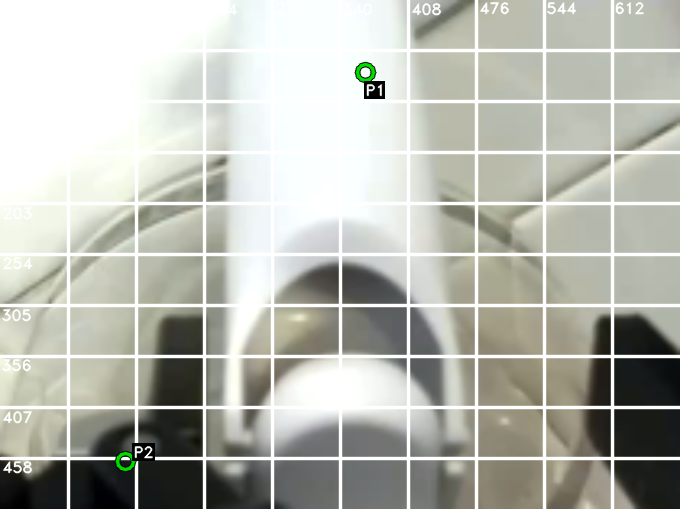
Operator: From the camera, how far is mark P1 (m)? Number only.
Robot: 0.169
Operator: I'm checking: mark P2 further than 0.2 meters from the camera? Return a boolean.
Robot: False
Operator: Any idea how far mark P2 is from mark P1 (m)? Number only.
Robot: 0.079
